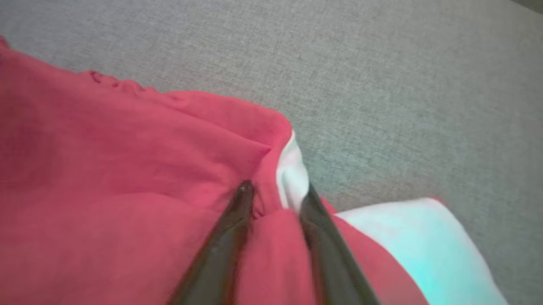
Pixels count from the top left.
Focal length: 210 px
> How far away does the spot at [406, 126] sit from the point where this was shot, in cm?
roughly 11.1 centimetres
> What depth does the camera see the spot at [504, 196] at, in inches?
roughly 4.1 inches
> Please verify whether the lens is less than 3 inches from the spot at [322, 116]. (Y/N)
N
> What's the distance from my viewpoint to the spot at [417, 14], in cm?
roughly 13.1 centimetres
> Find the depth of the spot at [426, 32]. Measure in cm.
roughly 12.7 centimetres
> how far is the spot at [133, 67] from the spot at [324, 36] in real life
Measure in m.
roughly 0.113 metres
